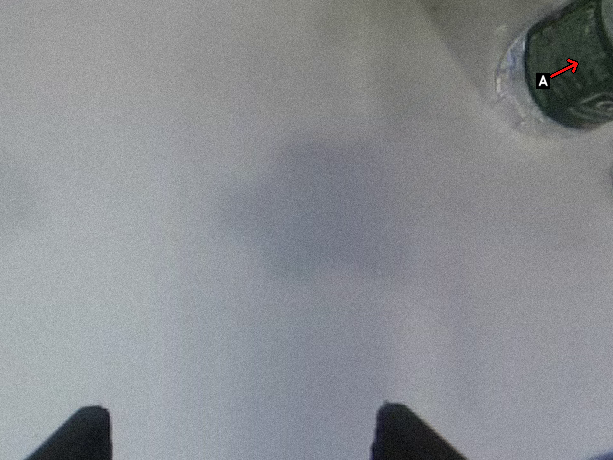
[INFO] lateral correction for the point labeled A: Right.
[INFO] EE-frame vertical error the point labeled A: Up: 6.5 centimetres.
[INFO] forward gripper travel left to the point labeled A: 17.8 centimetres.
